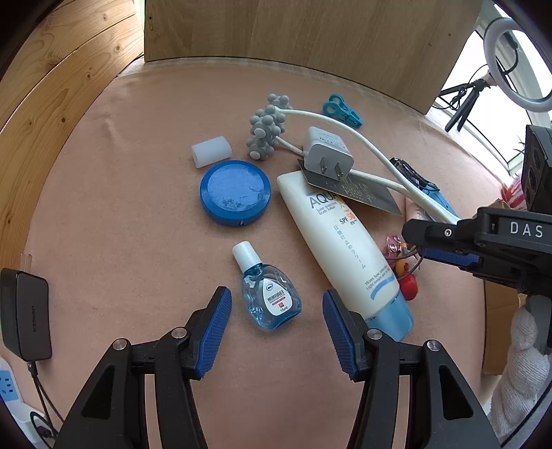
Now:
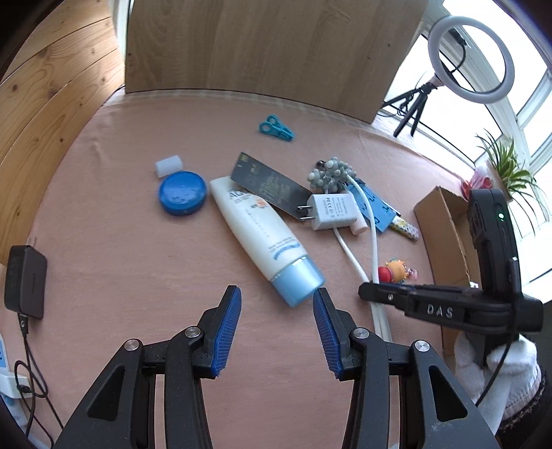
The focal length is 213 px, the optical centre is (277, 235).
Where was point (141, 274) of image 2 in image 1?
[181, 313]
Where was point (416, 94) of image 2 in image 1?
[469, 89]
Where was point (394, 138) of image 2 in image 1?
[447, 134]
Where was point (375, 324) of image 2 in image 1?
hidden
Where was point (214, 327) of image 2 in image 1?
on the gripper
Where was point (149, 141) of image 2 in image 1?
[180, 117]
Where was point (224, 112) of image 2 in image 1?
[275, 85]
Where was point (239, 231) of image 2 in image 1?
[324, 257]
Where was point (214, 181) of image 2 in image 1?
[283, 178]
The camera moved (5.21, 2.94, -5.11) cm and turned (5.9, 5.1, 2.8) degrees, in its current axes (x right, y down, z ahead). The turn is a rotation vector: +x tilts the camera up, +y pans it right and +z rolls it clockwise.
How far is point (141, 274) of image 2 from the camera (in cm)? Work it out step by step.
Match in image 1: (181, 313)
Lens distortion: too large to triangulate
Depth ≈ 15.7 cm
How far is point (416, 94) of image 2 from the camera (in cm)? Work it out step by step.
Match in image 1: (469, 89)
Lens distortion: too large to triangulate
Depth ≈ 37.8 cm
